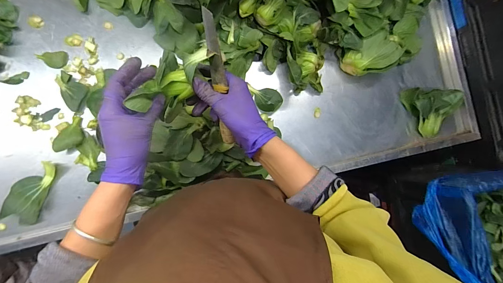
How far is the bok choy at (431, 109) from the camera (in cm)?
60.6
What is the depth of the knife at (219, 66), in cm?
38.4
